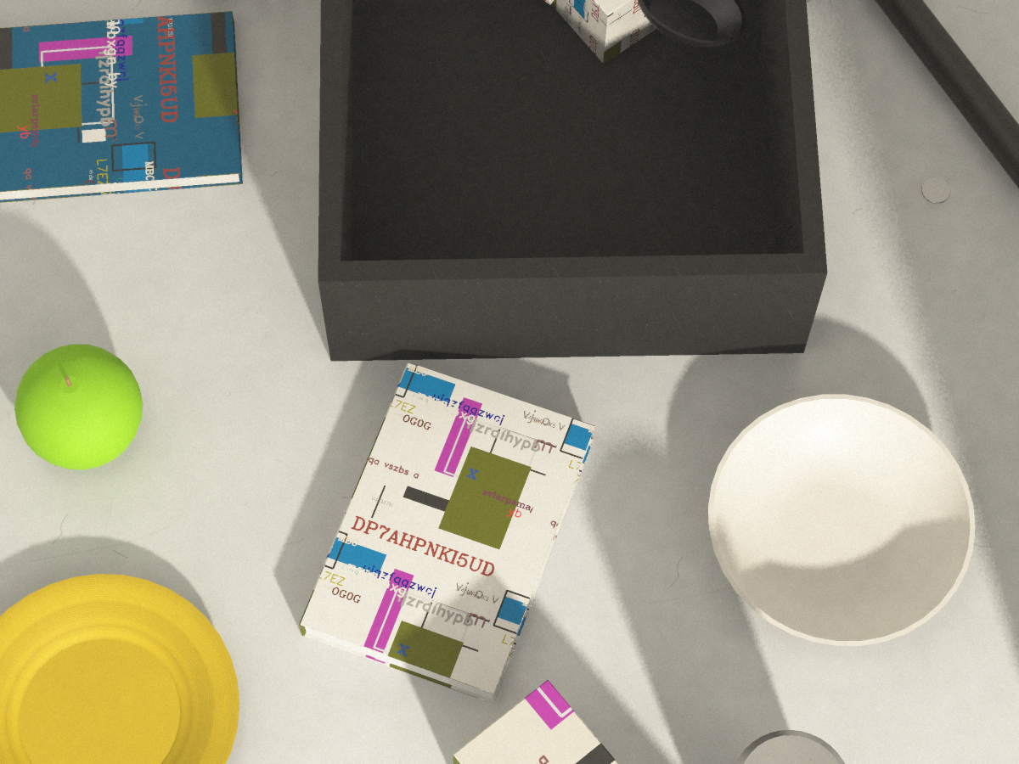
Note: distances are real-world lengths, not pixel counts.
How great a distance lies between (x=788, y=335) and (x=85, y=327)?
445 mm

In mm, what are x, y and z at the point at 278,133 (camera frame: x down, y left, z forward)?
(-164, 152, 1609)

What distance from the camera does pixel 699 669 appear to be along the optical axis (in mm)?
1472

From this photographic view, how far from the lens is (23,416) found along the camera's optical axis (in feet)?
4.83

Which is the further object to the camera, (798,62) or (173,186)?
(173,186)

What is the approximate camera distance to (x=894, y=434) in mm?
1504

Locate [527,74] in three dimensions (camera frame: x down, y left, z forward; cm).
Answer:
(-20.5, -1.2, 162.4)

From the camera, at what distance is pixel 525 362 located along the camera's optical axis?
5.078 feet

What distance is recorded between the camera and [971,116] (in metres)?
1.60

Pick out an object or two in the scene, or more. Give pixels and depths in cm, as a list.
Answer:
- bowl (841, 519): 150.4 cm

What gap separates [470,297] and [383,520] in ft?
0.48

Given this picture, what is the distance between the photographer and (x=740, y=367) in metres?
1.55

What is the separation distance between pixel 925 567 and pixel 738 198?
0.903 feet

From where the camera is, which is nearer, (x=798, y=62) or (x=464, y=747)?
(x=464, y=747)

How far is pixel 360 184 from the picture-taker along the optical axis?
1.59m

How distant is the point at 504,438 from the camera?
1502 mm

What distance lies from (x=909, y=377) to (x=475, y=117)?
331mm

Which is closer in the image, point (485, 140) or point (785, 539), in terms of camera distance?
point (785, 539)
